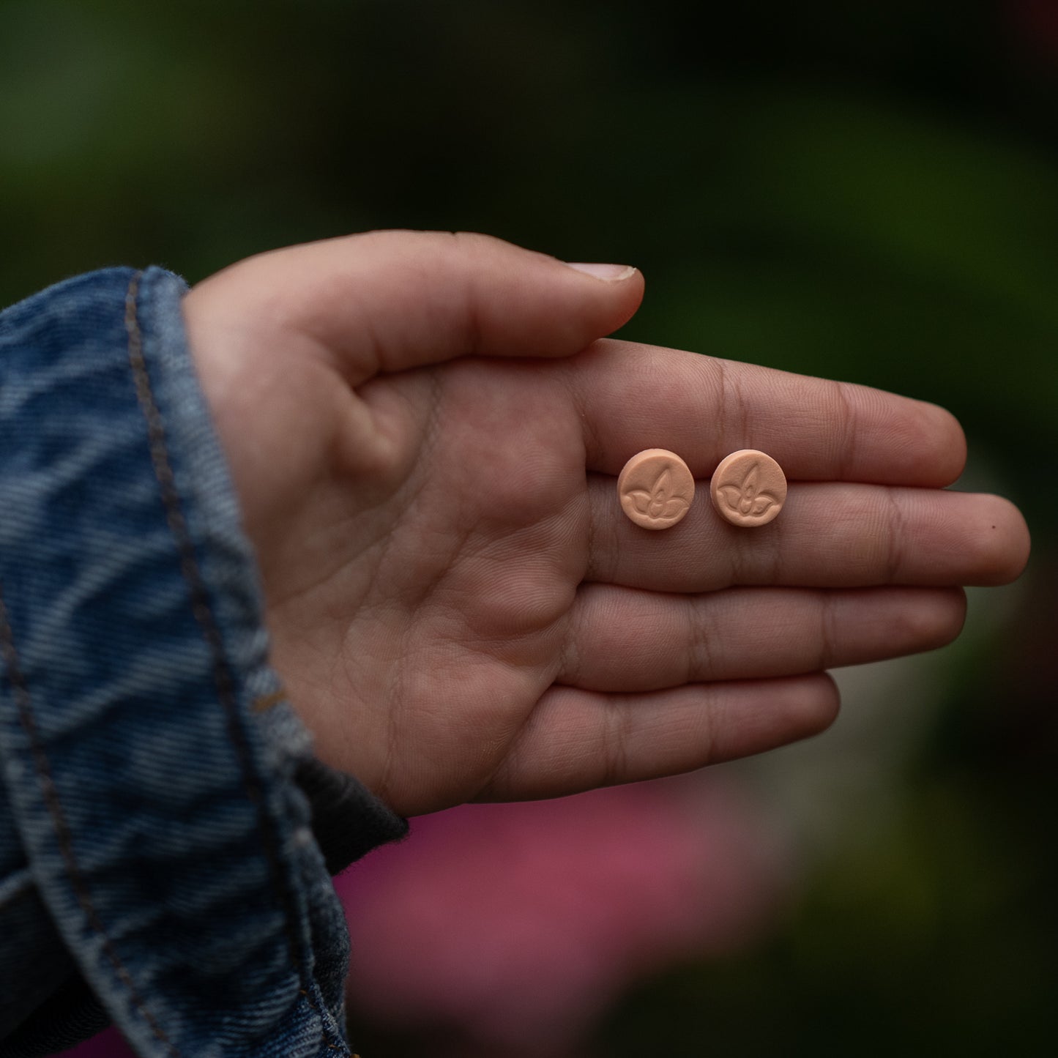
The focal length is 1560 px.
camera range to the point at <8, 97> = 32.1 centimetres
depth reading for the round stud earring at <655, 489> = 24.5 centimetres
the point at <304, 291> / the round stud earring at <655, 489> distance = 6.5 centimetres
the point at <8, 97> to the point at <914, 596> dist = 20.8 centimetres
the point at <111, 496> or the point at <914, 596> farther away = The point at <914, 596>
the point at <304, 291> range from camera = 21.4 centimetres
